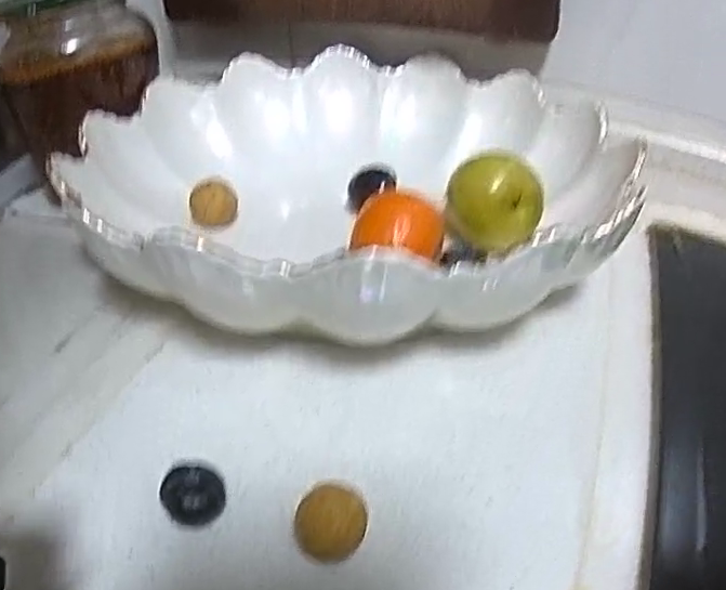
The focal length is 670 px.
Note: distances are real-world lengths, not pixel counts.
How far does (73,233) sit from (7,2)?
0.183 meters

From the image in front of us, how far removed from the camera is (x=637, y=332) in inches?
11.63

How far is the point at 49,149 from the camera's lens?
38.0 cm

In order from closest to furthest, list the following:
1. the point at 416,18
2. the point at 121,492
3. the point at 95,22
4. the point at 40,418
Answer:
the point at 121,492
the point at 40,418
the point at 95,22
the point at 416,18

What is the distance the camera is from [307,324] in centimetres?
24.6

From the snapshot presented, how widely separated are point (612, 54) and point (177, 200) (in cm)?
28.9

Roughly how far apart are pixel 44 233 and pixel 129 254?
0.184 meters

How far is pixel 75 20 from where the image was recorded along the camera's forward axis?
34.9 cm

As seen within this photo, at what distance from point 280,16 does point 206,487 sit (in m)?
0.337

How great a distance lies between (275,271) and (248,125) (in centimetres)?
22.8

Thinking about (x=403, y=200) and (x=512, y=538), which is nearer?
(x=512, y=538)

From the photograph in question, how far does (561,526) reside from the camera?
204 millimetres

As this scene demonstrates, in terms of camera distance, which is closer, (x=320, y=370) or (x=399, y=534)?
(x=399, y=534)

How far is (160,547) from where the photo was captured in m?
0.194

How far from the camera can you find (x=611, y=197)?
0.980ft

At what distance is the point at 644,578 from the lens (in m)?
0.186

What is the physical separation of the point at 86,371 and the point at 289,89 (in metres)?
0.241

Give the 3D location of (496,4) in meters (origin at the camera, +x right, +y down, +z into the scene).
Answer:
(0.084, -0.179, 0.375)

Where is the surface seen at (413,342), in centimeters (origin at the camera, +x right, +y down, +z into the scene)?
(2.2, 2.0, 28.4)

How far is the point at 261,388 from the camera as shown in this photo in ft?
0.849

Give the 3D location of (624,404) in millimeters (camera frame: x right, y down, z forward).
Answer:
(107, 39, 254)

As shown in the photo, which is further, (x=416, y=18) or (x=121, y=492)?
(x=416, y=18)

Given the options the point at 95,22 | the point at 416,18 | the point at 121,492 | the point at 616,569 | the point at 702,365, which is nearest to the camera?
the point at 616,569
